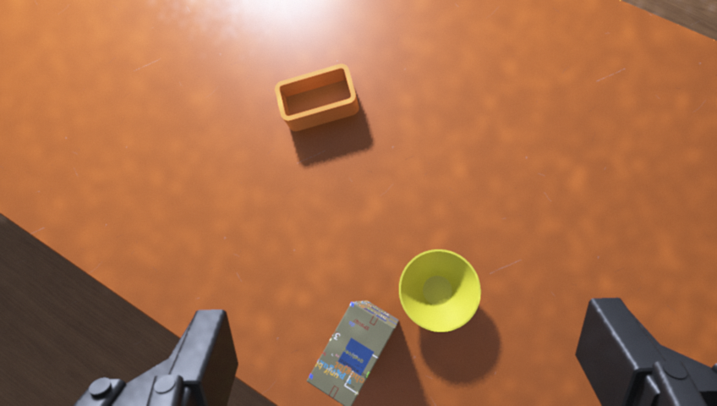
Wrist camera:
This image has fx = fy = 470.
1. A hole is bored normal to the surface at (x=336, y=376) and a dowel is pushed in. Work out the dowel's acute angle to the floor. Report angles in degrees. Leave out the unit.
90
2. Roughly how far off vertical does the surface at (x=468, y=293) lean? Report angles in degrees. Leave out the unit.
35
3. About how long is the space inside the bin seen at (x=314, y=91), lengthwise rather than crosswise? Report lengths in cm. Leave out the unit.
7.6
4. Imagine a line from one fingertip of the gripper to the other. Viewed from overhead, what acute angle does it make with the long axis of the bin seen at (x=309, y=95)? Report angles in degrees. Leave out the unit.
13
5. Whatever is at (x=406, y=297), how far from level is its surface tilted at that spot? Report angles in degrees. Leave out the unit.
57
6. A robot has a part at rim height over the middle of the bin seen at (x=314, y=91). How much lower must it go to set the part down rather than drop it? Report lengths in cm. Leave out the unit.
3.0
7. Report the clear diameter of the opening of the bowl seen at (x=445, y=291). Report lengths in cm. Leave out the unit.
7.7
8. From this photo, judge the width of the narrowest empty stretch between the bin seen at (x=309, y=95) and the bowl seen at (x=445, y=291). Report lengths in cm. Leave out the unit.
18.2
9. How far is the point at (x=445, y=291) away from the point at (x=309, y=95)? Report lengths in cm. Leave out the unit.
27.5
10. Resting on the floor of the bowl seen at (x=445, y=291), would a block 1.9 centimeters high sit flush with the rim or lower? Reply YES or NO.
YES
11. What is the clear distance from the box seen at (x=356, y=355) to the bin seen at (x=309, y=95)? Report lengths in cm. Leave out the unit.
21.1
